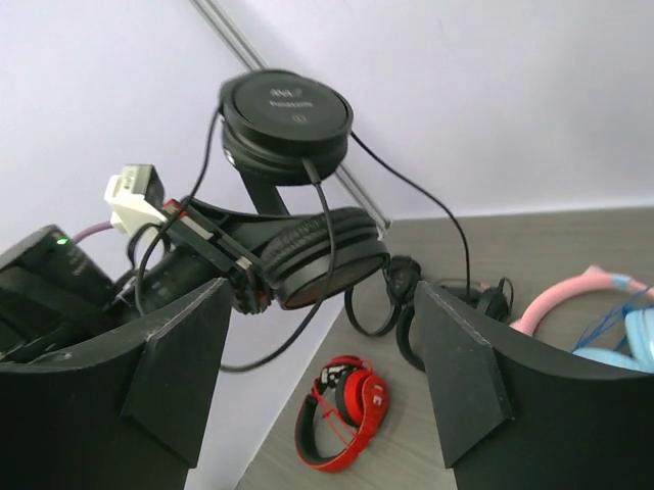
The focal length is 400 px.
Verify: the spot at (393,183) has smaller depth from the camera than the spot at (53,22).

no

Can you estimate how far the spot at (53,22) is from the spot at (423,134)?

639 millimetres

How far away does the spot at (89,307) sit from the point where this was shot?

245 millimetres

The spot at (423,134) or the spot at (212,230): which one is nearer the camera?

the spot at (212,230)

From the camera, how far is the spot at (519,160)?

686 millimetres

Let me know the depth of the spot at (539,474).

70 millimetres

